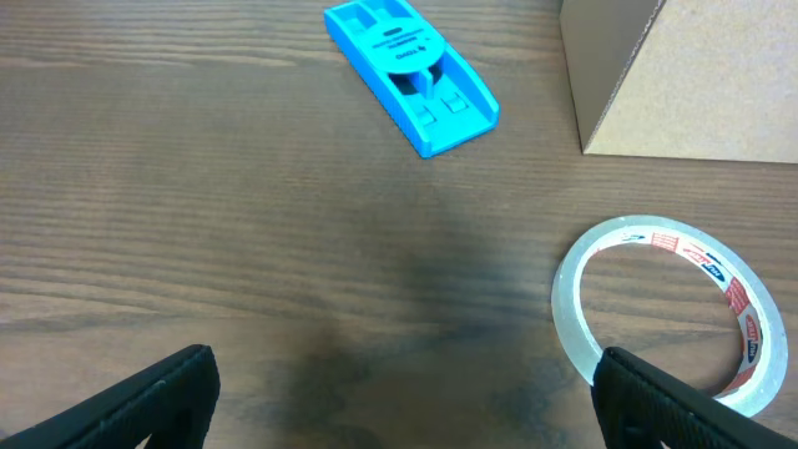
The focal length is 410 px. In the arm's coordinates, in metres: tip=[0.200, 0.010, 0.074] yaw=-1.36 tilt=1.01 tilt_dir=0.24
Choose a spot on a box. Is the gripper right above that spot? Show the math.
Box: pixel (682, 64)
Going straight down, the gripper lands at: (405, 412)
Offset right in the picture ~ 0.122 m
Offset up in the picture ~ 0.132 m
Picture right, in the arm's axes = (cos(yaw), sin(yaw)) = (cos(-1.36), sin(-1.36)) = (0.209, -0.978)
Picture up, in the arm's axes = (-sin(yaw), cos(yaw)) = (0.978, 0.209)
Move = offset right * picture right + offset up * picture up = 0.122 * (0.209, -0.978) + 0.132 * (0.978, 0.209) = (0.155, -0.092) m
Target = tip + move = (0.200, 0.010) + (0.155, -0.092) = (0.355, -0.082) m
Length of the move = sqrt(0.155**2 + (-0.092)**2) = 0.180 m
Lined up (within 0.02 m)? 0.180 >= 0.02, so no
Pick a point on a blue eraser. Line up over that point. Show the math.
Blue eraser: pixel (430, 91)
Going straight down, the gripper lands at: (405, 412)
Offset right in the picture ~ 0.015 m
Offset up in the picture ~ 0.175 m
Picture right, in the arm's axes = (cos(yaw), sin(yaw)) = (cos(-1.36), sin(-1.36)) = (0.209, -0.978)
Picture up, in the arm's axes = (-sin(yaw), cos(yaw)) = (0.978, 0.209)
Move = offset right * picture right + offset up * picture up = 0.015 * (0.209, -0.978) + 0.175 * (0.978, 0.209) = (0.174, 0.022) m
Target = tip + move = (0.200, 0.010) + (0.174, 0.022) = (0.374, 0.032) m
Length of the move = sqrt(0.174**2 + 0.022**2) = 0.175 m
Lined up to begin with (within 0.02 m)? 0.175 >= 0.02, so no
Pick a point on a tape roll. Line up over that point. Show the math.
Tape roll: pixel (644, 230)
Going straight down, the gripper lands at: (405, 412)
Offset right in the picture ~ 0.117 m
Offset up in the picture ~ 0.081 m
Picture right, in the arm's axes = (cos(yaw), sin(yaw)) = (cos(-1.36), sin(-1.36)) = (0.209, -0.978)
Picture up, in the arm's axes = (-sin(yaw), cos(yaw)) = (0.978, 0.209)
Move = offset right * picture right + offset up * picture up = 0.117 * (0.209, -0.978) + 0.081 * (0.978, 0.209) = (0.104, -0.097) m
Target = tip + move = (0.200, 0.010) + (0.104, -0.097) = (0.304, -0.087) m
Length of the move = sqrt(0.104**2 + (-0.097)**2) = 0.142 m
Lined up to begin with (within 0.02 m)? 0.142 >= 0.02, so no
